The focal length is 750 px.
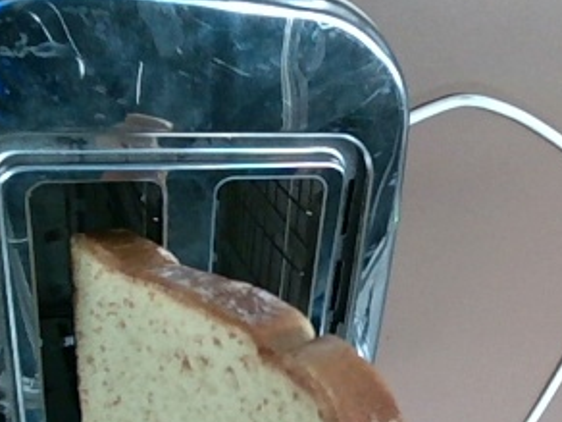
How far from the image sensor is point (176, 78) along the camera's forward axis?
0.22m

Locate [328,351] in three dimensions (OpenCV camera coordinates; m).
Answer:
(0.010, 0.031, 0.161)

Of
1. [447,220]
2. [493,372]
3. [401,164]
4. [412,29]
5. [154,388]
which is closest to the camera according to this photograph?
[154,388]

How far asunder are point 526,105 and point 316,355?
371mm

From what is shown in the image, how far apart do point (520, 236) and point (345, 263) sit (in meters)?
0.30

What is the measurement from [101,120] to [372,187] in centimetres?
8.9

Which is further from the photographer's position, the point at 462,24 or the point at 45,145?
the point at 462,24

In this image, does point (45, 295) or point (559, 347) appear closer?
point (45, 295)

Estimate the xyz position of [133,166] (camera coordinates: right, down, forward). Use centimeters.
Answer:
(-4.0, -1.2, 22.3)

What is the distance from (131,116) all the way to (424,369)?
0.39 meters

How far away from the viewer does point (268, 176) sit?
23.8cm

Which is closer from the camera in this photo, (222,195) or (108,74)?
(108,74)

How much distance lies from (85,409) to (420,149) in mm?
288

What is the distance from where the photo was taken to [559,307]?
1.891ft

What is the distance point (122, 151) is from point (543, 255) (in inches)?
16.05

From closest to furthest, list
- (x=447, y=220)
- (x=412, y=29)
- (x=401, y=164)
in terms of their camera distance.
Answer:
(x=401, y=164)
(x=412, y=29)
(x=447, y=220)

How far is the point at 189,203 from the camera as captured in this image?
9.27 inches

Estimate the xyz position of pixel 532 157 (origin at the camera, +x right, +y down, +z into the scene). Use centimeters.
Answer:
(17.3, -3.8, 50.2)

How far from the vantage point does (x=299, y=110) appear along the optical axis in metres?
0.23

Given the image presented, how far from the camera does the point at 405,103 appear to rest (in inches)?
9.67

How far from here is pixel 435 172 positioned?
0.48 metres

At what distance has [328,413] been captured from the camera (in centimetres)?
14.7

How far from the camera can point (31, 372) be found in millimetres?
241
